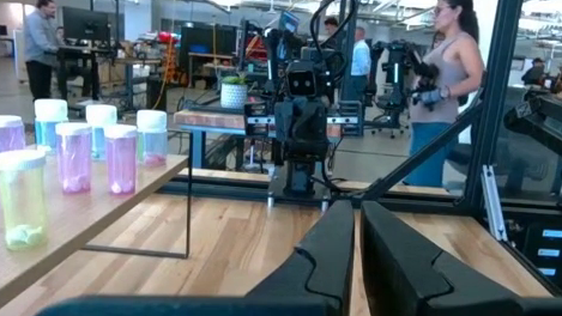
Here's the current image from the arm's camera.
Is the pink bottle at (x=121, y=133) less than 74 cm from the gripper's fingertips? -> yes
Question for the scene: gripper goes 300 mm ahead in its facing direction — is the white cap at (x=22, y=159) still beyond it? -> no
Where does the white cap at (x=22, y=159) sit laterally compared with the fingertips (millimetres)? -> That's 208 mm to the left.
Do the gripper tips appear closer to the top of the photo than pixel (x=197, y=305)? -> Yes.
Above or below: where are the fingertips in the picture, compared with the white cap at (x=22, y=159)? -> The fingertips appear below the white cap at (x=22, y=159) in the picture.
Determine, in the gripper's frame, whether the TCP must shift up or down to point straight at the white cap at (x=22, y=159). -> To aim directly at the white cap at (x=22, y=159), the end effector must shift, in its own frame, down.
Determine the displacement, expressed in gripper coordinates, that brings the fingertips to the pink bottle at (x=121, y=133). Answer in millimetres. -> It's 192 mm to the left, 45 mm down and 228 mm forward in the gripper's frame.
